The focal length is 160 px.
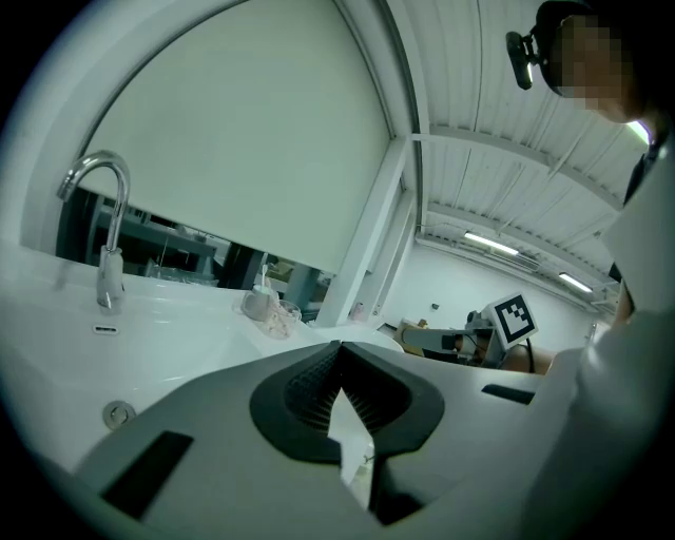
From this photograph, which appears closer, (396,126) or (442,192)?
(396,126)

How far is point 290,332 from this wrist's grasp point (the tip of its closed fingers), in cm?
39.3

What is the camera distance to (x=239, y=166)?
1.577 feet

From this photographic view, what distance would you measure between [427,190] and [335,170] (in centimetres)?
219.2

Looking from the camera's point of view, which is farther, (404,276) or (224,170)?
(404,276)

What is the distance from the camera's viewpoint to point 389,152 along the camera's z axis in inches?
57.65

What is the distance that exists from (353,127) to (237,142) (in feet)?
2.842

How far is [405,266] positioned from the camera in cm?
423.3

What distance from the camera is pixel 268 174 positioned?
0.591m

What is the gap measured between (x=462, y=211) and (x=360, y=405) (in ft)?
12.357

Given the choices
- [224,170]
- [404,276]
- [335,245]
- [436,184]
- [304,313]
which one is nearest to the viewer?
[224,170]

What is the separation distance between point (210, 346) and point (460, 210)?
12.707ft

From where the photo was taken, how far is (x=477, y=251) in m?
3.421

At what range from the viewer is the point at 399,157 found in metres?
1.422

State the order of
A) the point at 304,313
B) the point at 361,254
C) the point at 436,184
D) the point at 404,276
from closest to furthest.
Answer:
the point at 361,254 → the point at 304,313 → the point at 436,184 → the point at 404,276

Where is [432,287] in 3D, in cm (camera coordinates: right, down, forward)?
(258.1, 52.8, 395.0)

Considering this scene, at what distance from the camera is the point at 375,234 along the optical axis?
1482 millimetres

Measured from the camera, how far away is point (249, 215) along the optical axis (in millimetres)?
593

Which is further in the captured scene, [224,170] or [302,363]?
[224,170]

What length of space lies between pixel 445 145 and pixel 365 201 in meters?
1.515

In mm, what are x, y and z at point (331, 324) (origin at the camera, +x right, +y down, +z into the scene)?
(-59, 510, 1391)

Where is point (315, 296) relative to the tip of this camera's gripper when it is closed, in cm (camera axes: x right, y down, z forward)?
(-30.7, 33.5, 199.1)

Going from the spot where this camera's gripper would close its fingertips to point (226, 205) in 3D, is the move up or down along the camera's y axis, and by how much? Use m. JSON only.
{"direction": "up", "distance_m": 0.287}

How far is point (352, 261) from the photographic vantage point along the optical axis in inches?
56.01

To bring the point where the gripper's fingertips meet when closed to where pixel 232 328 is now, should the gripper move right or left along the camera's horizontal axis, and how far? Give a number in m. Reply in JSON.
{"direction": "left", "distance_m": 0.283}

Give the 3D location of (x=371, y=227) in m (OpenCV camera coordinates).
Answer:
(0.307, -0.374, 1.412)

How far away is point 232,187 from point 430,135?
206.3 centimetres
